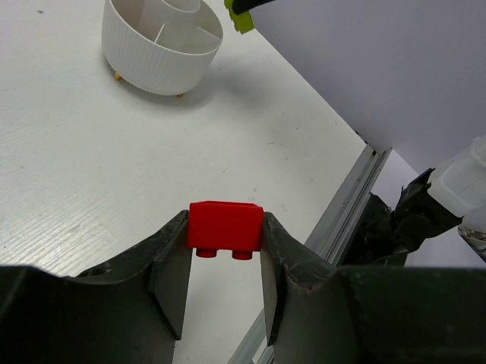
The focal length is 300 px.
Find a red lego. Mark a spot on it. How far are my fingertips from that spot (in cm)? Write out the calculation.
Where the fingertips would meet: at (226, 218), depth ≈ 14.9 cm
Red lego: at (225, 224), depth ≈ 12.9 cm
Forward = object depth − fingertip depth = 12.9 − 14.9 = -2.0 cm
Right of the fingertips ≈ 0.0 cm
Down from the fingertips ≈ 0.1 cm
Total distance = √(forward² + right² + down²) = √((-2.0)² + 0.0² + 0.1²) = 2.0 cm
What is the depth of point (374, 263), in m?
0.474
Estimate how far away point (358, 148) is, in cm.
62.5
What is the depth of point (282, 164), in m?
0.488
